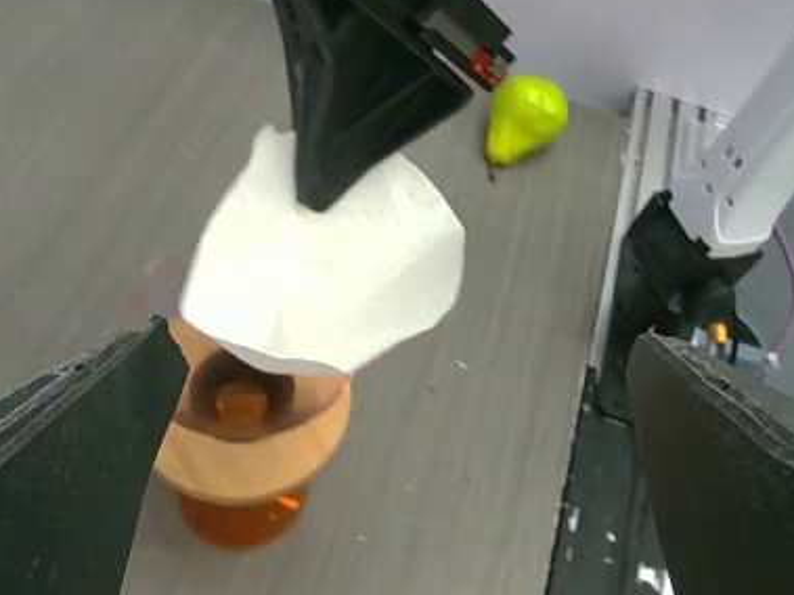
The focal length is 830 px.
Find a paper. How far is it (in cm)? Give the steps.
Pixel: (302, 290)
Opposite edges: (203, 235), (457, 289)
Size in the image = √((457 − 203)² + (289 − 235)²) = 260 px
True size ≈ 9.5 cm
Distance = focal length × true size ÷ size in the image = 830 × 9.5 ÷ 260 = 30.3 cm
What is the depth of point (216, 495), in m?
0.415
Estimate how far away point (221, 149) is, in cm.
74.5
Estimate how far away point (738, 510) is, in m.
0.103
